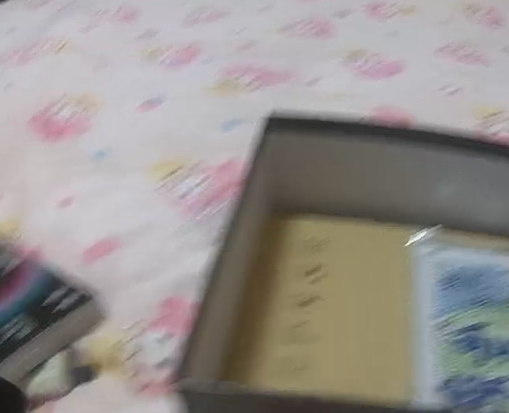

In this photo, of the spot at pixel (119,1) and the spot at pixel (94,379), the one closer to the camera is the spot at pixel (94,379).
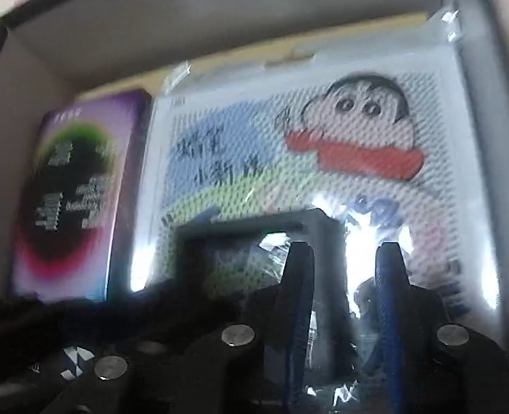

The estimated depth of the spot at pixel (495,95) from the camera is 124 millimetres.
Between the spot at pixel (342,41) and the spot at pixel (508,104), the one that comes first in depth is the spot at pixel (508,104).
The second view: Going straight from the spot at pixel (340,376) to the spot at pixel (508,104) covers 113 millimetres.
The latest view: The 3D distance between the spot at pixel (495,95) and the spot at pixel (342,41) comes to 109 millimetres.
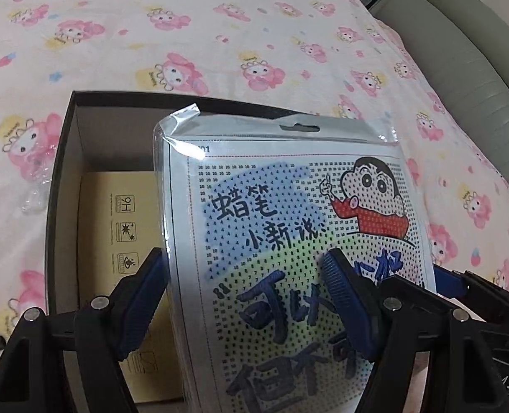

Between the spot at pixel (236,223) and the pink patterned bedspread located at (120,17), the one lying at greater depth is the pink patterned bedspread located at (120,17).
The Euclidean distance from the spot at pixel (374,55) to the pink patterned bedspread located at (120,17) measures 604 millimetres.
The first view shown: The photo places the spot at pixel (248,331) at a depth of 322 millimetres.
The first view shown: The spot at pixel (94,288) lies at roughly 369 millimetres from the camera.
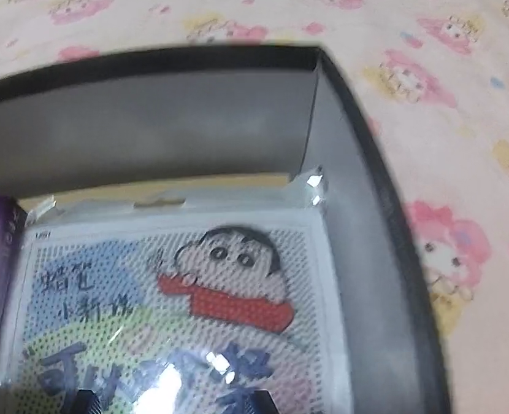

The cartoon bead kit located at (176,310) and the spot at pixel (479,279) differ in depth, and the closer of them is the cartoon bead kit located at (176,310).
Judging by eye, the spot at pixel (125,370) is 145 millimetres from the camera.
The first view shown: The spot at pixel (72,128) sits 539 millimetres from the camera.
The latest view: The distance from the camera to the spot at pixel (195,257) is 178 millimetres.
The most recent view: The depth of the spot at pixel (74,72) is 177 millimetres.
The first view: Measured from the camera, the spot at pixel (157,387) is 302 millimetres away.
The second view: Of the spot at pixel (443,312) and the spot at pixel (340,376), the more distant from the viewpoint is the spot at pixel (340,376).
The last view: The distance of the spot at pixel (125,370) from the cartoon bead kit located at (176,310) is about 35 millimetres.
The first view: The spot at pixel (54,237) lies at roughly 416 millimetres from the camera.
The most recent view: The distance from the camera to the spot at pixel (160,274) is 171 millimetres.
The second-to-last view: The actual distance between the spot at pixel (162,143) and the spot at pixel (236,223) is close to 46 millimetres.
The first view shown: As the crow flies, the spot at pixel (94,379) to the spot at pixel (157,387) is 46 millimetres.
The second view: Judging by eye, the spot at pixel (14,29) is 251 millimetres from the camera.
